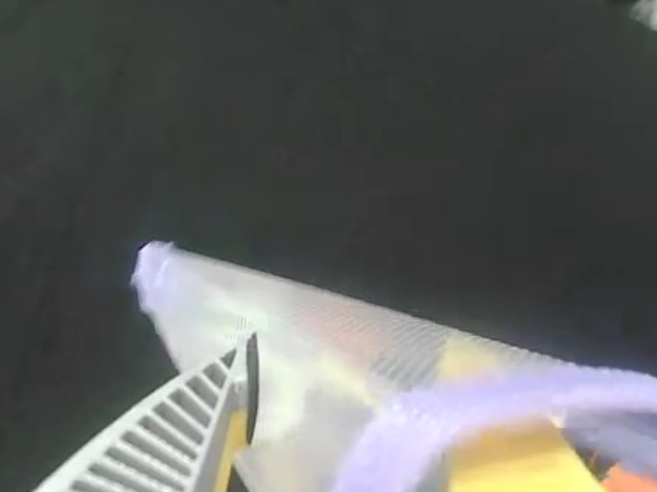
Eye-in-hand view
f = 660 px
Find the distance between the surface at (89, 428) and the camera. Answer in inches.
11 in
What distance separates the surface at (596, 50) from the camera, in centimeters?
33 cm
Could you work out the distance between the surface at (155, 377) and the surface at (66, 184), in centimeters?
9 cm
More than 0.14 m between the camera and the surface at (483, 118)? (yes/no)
Yes
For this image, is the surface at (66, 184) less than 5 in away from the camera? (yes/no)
No
